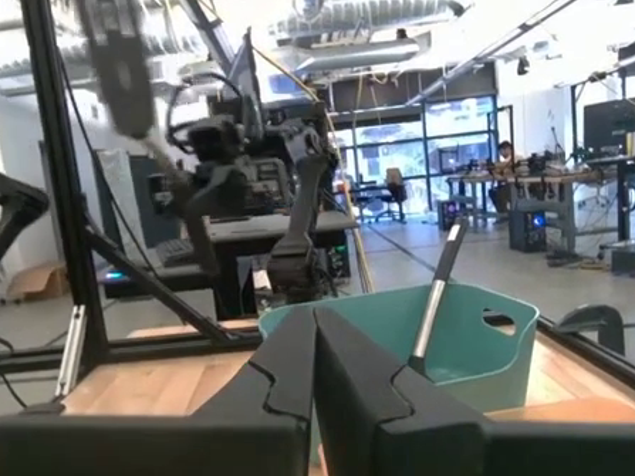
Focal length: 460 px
Does the surface at <145, 277> lie farther from the camera than the surface at <384, 19>? Write 1 for yes and 0 for no.
0
Depth reading at the surface at <621, 259>? Round it. Write numbers in words.
Twelve feet
How far does the surface at <516, 78> lie from the point of view of this shot? Round it. Write numbers in words.
Seventeen feet
Is the surface at <607, 117> less than 30 feet from the camera? Write 1 for yes and 0 for no.
1
Please determine how far apart the surface at <145, 277> and the surface at <384, 19> are. Round it. Write numbers in words.
Fourteen feet
please estimate depth for the surface at <517, 235>
Round it. Write numbers in words.
Sixteen feet
Let me know the depth of the surface at <419, 49>. Round it. Write numbers in words.
Seventeen feet
distance the surface at <607, 117> and the surface at <516, 78>
Round it. Write numbers in words.
Five feet
